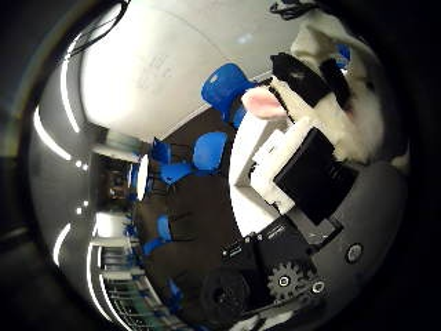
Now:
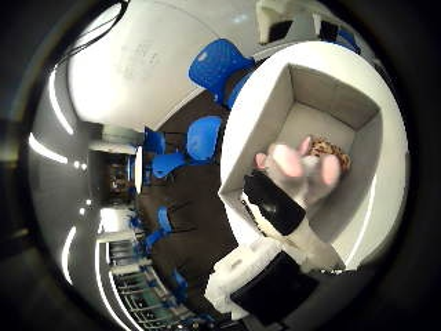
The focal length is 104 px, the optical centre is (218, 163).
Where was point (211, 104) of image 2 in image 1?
[218, 121]
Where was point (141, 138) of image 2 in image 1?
[145, 147]
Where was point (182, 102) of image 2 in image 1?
[189, 117]
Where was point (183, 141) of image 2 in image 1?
[190, 152]
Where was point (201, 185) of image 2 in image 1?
[204, 196]
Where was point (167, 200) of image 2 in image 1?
[167, 210]
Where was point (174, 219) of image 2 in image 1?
[174, 229]
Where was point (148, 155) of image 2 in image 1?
[153, 163]
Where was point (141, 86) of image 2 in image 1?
[152, 97]
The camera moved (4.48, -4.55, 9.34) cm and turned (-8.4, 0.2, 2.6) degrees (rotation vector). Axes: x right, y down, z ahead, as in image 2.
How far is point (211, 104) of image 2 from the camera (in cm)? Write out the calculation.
In image 1: (218, 121)
Lens distortion: too large to triangulate
Estimated depth ≈ 162.0 cm
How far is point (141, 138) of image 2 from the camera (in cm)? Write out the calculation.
In image 1: (145, 147)
Lens distortion: too large to triangulate
Estimated depth ≈ 387.7 cm
